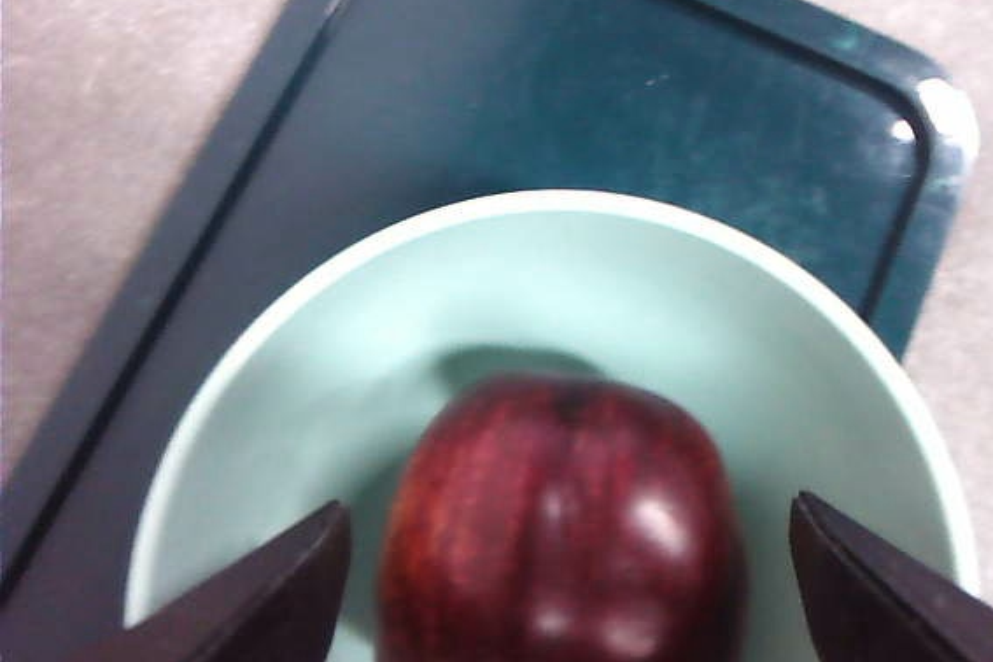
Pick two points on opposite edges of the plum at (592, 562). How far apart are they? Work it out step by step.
True size ≈ 5.9 cm
Edge pixels: (380, 562), (743, 562)
Apparent size = 743 − 380 = 363 px
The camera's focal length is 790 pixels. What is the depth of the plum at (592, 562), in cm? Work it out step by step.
Distance = focal length × true size / apparent size = 790 × 5.9 / 363 = 12.8 cm
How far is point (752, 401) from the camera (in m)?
0.155
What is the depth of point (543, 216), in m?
0.135
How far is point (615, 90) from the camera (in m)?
0.196
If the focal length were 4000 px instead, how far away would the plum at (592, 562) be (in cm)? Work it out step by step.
Distance = focal length × true size / apparent size = 4000 × 5.9 / 363 = 65.0 cm
